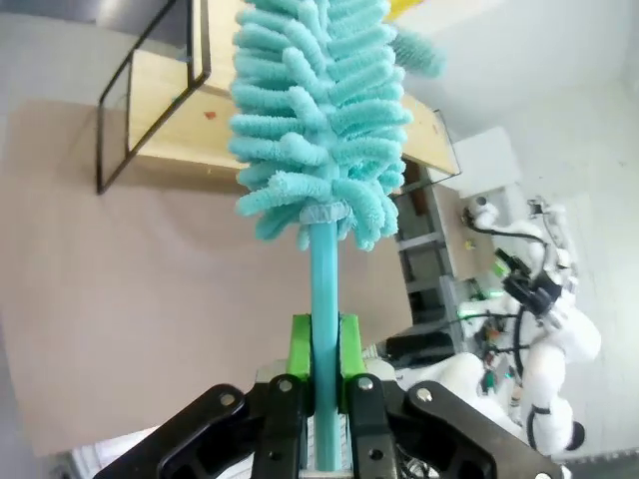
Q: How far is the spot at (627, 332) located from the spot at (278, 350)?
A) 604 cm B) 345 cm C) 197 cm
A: B
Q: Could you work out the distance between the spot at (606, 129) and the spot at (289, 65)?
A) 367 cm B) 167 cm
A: A
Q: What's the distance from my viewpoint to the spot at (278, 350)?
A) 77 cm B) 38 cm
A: A
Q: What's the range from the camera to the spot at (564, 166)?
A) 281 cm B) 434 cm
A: A
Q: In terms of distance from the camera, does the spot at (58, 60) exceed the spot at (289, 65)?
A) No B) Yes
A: B
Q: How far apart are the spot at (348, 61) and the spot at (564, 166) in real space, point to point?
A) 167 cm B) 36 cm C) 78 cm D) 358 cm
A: D
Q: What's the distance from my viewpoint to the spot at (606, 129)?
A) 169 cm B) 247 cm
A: B
